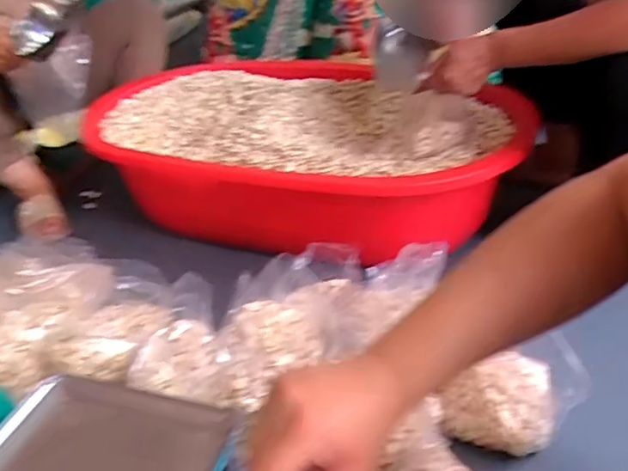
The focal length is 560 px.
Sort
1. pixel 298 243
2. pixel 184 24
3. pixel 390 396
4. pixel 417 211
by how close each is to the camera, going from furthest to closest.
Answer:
pixel 184 24 > pixel 298 243 > pixel 417 211 > pixel 390 396

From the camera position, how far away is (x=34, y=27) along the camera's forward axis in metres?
1.06

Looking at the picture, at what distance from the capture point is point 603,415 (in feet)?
3.44

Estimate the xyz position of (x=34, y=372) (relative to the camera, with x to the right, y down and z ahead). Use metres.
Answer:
(-0.402, 0.197, 0.809)

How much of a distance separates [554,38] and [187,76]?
940mm

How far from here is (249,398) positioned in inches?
27.18

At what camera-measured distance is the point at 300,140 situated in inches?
43.14

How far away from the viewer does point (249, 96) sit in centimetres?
132.6

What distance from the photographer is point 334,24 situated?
1810 millimetres

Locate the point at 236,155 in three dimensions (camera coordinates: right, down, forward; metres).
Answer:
(-0.147, -0.151, 1.066)

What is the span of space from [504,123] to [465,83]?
0.835 feet

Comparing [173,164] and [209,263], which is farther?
[209,263]

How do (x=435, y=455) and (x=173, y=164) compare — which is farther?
(x=173, y=164)

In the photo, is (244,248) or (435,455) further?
(244,248)

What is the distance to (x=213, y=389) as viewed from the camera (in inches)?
28.44

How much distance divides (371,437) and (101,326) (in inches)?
24.10

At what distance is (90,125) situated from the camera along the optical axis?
1.28m

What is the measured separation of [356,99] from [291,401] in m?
1.04

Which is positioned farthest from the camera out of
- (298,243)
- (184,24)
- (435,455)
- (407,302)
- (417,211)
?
(184,24)

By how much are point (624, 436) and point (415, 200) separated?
2.012 ft

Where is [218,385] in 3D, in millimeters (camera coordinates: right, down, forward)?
(-122, 193, 722)

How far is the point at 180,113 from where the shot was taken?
4.577 ft

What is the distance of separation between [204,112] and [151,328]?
2.228 feet
